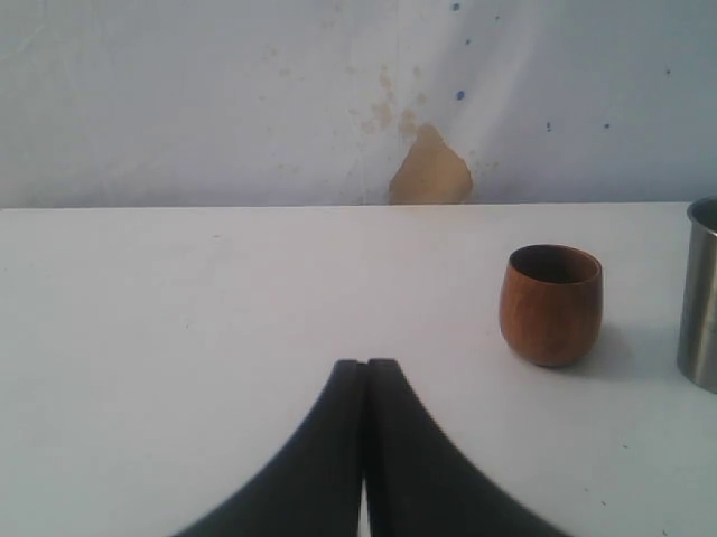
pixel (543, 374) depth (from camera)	41 cm
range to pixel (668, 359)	42 cm
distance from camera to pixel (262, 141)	69 cm
